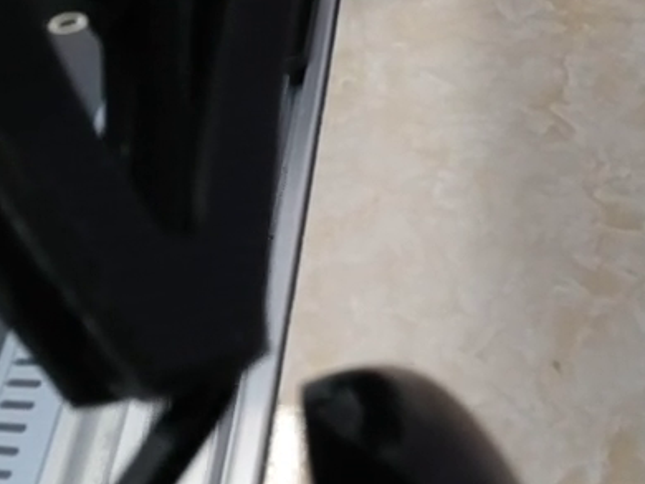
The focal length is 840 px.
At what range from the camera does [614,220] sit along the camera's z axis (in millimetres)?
358

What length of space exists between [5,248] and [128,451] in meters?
0.24

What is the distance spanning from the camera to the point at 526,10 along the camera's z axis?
0.47 meters

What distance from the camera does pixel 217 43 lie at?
0.09 m

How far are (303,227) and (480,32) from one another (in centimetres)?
16.3

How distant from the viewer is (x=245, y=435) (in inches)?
12.62

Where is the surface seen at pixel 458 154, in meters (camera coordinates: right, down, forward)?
(0.065, -0.042, 0.400)

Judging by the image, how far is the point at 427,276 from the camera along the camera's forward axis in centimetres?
35.6

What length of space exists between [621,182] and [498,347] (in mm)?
104

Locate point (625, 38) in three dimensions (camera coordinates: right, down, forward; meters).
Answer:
(0.164, -0.108, 0.435)

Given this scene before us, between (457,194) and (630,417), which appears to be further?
(457,194)

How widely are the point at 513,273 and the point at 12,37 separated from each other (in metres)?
0.30

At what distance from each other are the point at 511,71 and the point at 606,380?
18.7 cm

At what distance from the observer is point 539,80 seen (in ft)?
1.40

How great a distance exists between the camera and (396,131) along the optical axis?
418 millimetres

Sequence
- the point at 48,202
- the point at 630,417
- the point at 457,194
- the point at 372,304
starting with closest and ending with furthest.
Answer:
the point at 48,202, the point at 630,417, the point at 372,304, the point at 457,194

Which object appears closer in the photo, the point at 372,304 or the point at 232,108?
the point at 232,108

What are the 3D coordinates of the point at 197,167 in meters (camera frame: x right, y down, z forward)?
(-0.013, -0.008, 0.087)

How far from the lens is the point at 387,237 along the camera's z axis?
1.227ft

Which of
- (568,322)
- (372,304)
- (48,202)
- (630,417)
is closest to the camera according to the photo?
(48,202)

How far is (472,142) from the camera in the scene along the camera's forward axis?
0.40 metres

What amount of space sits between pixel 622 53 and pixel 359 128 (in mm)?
146

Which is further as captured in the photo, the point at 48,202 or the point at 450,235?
the point at 450,235
